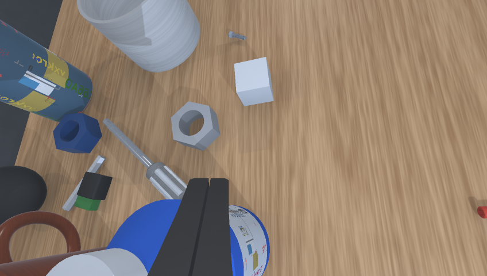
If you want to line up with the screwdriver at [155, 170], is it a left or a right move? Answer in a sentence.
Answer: To reach the screwdriver at [155, 170], the hand has to go left.
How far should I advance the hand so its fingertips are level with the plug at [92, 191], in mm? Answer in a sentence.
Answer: The remaining forward travel before the fingers are even with the plug at [92, 191] is 106 millimeters.
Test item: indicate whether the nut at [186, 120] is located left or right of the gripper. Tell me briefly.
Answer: The nut at [186, 120] lies to the gripper's left.
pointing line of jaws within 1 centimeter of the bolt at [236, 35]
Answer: no
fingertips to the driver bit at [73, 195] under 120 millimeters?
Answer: no
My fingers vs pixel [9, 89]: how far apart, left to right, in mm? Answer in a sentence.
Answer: Lining my fingers up with pixel [9, 89] takes a sideways move of 194 millimeters left.
